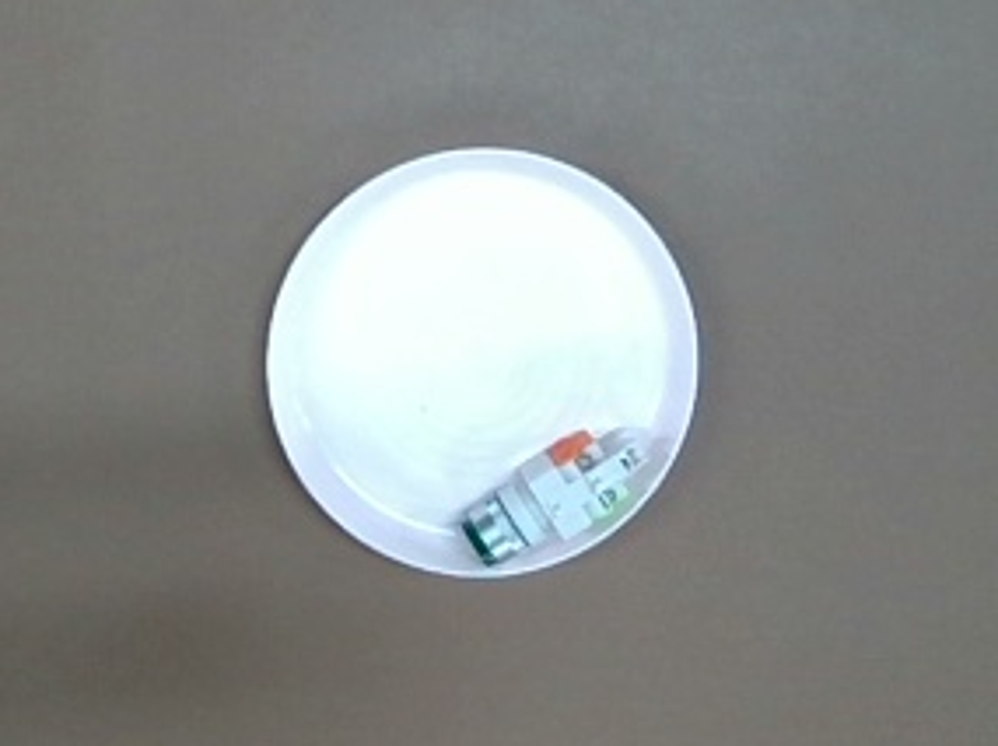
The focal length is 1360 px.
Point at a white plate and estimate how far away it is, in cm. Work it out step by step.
Position in the image: (481, 309)
Edge pixels: (267, 364), (698, 364)
Apparent size = 698 - 267 = 431 px
Real size ≈ 18.5 cm
Distance = focal length × real size / apparent size = 1360 × 18.5 / 431 = 58.4 cm
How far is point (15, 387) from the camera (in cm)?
60.5
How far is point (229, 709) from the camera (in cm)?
62.1
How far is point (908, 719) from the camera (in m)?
0.61
